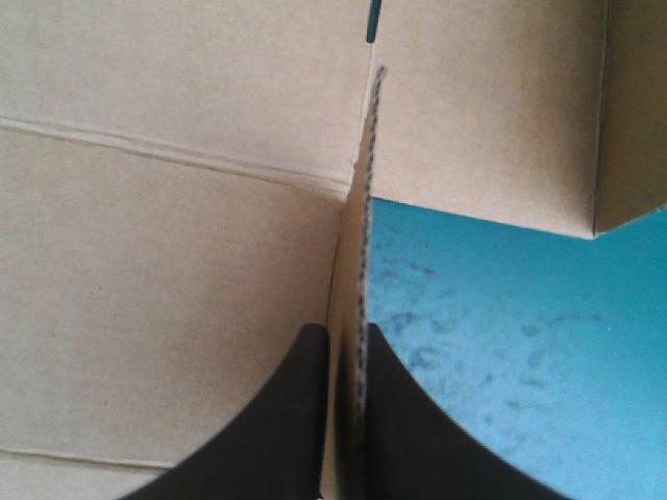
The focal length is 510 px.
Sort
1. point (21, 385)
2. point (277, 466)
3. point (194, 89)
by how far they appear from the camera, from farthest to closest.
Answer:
point (194, 89), point (21, 385), point (277, 466)

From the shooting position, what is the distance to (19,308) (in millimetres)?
160

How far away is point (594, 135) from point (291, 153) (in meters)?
0.126

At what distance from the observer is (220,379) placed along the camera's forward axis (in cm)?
17.0

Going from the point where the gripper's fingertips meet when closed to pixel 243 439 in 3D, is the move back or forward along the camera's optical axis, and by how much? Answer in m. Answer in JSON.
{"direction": "back", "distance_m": 0.049}

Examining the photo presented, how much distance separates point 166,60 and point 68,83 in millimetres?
33

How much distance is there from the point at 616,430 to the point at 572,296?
0.053 meters

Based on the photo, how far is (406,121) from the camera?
0.645ft

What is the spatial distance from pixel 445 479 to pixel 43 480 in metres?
0.144

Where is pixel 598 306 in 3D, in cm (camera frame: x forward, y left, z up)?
(20.2, -10.4, -3.2)

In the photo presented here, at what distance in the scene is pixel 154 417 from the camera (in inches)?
6.47

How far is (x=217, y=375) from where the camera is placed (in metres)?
0.170

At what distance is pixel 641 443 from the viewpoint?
19.9 centimetres

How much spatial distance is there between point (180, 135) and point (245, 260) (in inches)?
1.92

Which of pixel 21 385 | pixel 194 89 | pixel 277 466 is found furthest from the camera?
pixel 194 89

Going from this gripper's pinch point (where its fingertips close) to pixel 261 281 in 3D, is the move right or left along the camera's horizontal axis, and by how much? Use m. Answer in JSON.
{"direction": "left", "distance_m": 0.026}

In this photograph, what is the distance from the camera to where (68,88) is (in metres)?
0.173

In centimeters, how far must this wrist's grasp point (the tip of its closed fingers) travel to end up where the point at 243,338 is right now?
6.0

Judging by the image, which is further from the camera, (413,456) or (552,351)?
(552,351)

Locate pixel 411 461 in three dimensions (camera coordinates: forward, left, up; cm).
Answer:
(6.8, -1.0, -3.1)

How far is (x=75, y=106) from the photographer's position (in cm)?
17.3

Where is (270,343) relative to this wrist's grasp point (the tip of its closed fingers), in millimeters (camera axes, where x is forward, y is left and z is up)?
(52, 22, -8)

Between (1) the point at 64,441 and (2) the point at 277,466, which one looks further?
(1) the point at 64,441

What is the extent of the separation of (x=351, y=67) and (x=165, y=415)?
138 mm

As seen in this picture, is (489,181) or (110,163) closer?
(110,163)

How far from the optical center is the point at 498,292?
195 millimetres

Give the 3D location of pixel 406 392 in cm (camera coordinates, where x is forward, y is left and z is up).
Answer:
(8.8, -1.3, -2.8)
